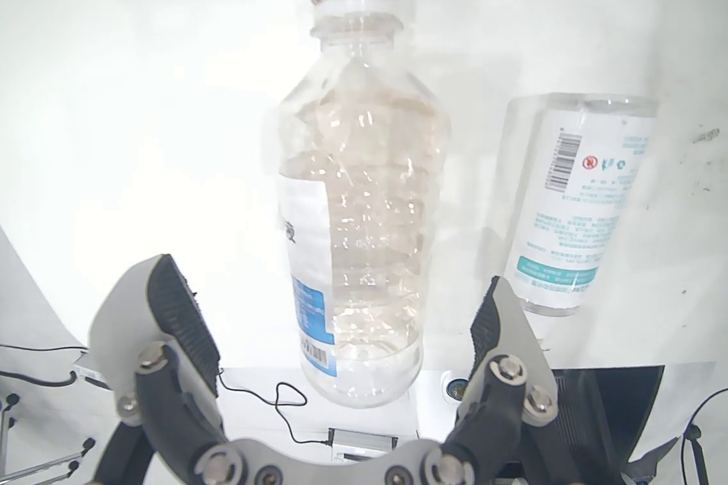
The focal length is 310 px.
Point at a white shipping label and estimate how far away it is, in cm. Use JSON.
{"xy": [587, 156], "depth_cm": 10.8}
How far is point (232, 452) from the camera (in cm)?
6.0
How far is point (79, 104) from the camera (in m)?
0.158
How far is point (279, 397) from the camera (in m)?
1.228
